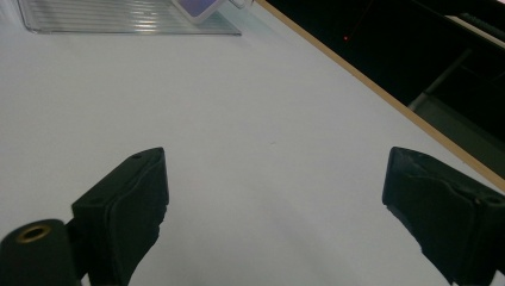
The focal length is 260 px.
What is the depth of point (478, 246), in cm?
6.1
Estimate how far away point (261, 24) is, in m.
0.438
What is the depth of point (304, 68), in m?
0.372
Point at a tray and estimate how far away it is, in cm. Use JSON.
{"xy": [119, 18], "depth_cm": 29.3}
